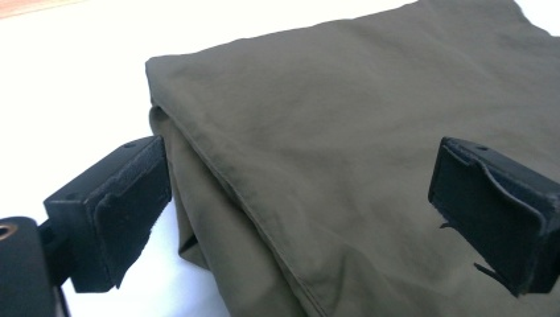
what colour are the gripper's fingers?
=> they're a very dark, blackish colour.
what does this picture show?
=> a dark olive piece of fabric lies folded on a white surface, with the gripper's two dark fingers at the left and right.
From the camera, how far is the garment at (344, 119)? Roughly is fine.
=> approximately 15 cm
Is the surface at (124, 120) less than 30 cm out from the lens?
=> yes
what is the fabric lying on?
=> it's lying on a white surface.
